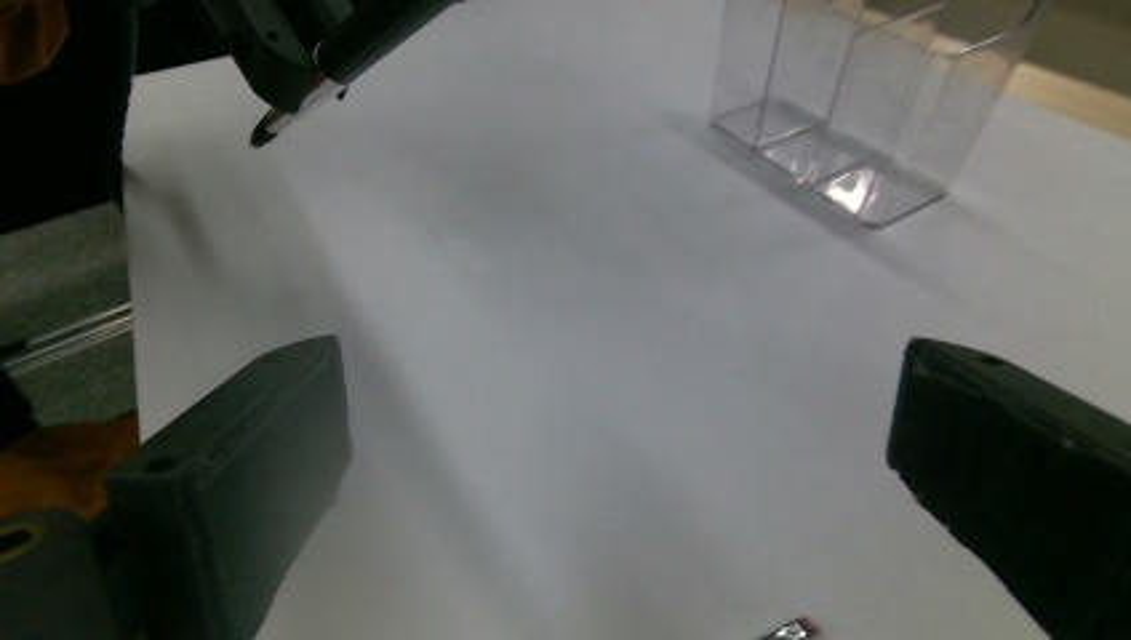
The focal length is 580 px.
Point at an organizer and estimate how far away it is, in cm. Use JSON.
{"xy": [862, 81], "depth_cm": 25.0}
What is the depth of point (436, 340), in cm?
24.7
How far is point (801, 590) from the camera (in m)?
0.172
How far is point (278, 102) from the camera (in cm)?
16.3
